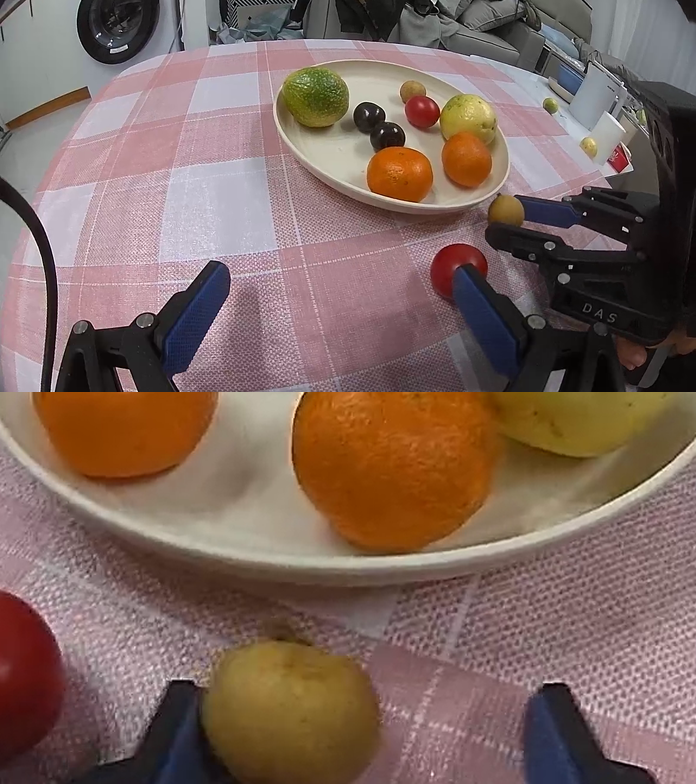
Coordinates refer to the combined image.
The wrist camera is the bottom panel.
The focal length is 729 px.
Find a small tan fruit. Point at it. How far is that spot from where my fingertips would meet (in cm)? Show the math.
Where the fingertips would meet: pixel (374, 726), depth: about 12.9 cm
Small tan fruit: pixel (293, 716), depth: about 10.4 cm
Forward = object depth - fingertip depth = 10.4 - 12.9 = -2.5 cm
Right of the fingertips: about -1.2 cm
Down from the fingertips: about -0.9 cm
Straight-line distance = sqrt(forward^2 + right^2 + down^2) = sqrt((-2.5)^2 + (-1.2)^2 + (-0.9)^2) = 2.9 cm
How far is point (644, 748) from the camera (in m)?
0.12
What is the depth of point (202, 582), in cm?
14.4
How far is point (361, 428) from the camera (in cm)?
12.3
